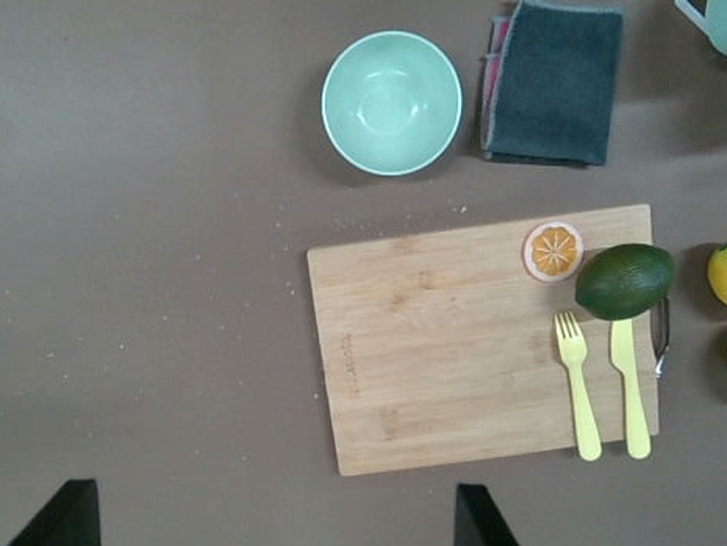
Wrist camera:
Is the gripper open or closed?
Open.
The surface at x=208, y=207 — depth? Measure in metres. Answer in JSON.
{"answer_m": 0.578}
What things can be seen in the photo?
Bowl, folded cloths, cutting board, orange slice, avocado, fork, knife, part of a yellow fruit, part of a mint item, gripper fingers.
the depth at the surface at x=122, y=41? Measure in metres. Answer in JSON.
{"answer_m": 0.548}
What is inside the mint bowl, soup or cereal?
Neither, the bowl is empty.
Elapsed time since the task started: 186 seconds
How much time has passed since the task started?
186 seconds have passed since the task started.
